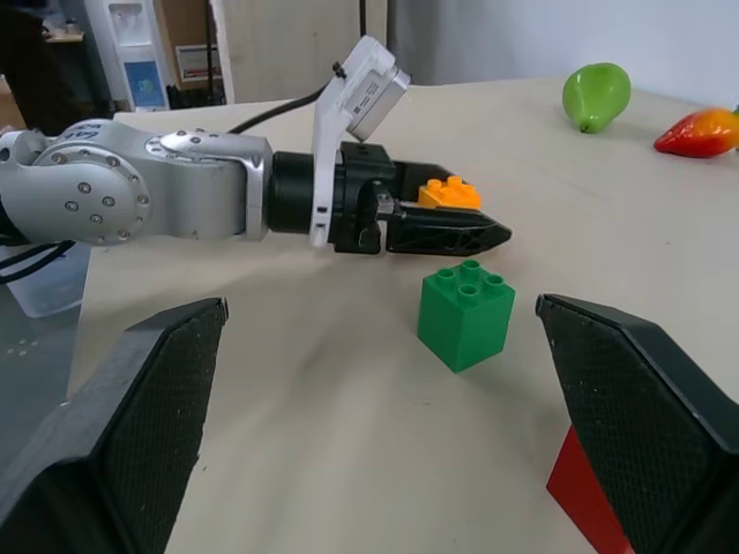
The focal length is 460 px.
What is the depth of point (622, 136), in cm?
54.0
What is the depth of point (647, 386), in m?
0.067
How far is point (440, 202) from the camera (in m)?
0.292
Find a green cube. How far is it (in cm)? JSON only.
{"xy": [465, 300], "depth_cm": 20.8}
